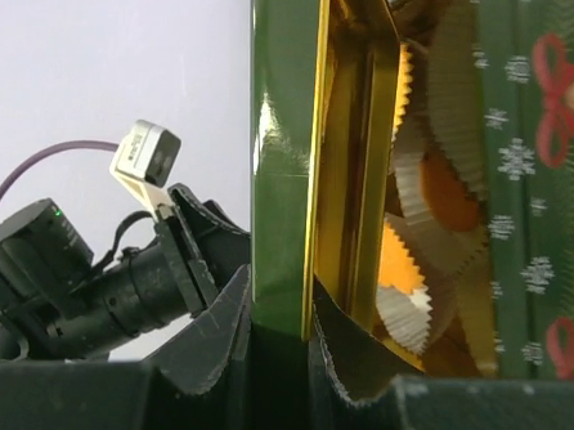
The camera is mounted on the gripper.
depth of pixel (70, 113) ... 27.5 inches
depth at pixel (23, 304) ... 13.7 inches
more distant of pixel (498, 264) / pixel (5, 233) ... Pixel (5, 233)
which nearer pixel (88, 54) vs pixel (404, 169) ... Pixel (404, 169)
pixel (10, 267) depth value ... 13.2 inches
